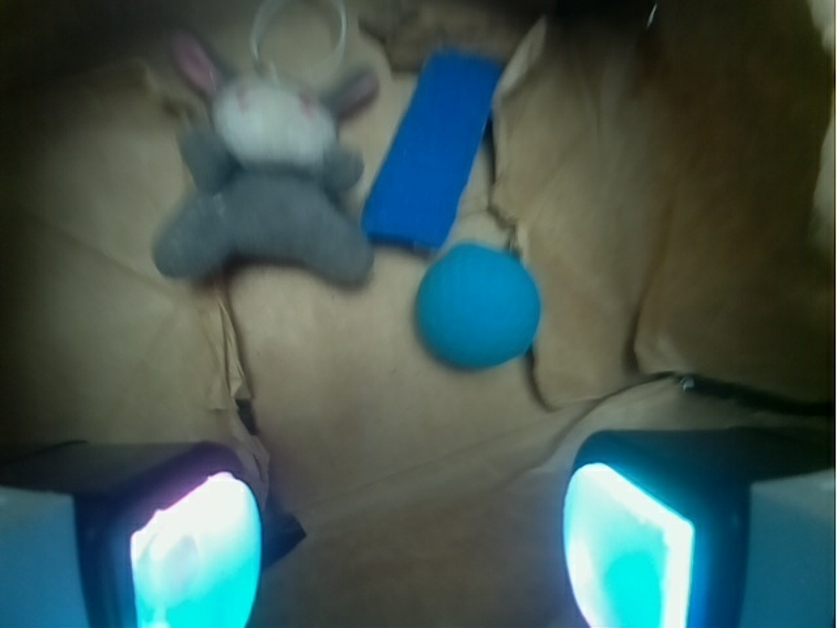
How wide is the teal ball from the gripper's point of view (centimeters)? roughly 3.9 cm
Depth of the gray animal from the viewer (centimeters)? roughly 11.5 cm
Find the depth of the blue flat block. Measure in centimeters. roughly 13.6 cm
What's the depth to the teal ball (centimeters)? roughly 13.1 cm
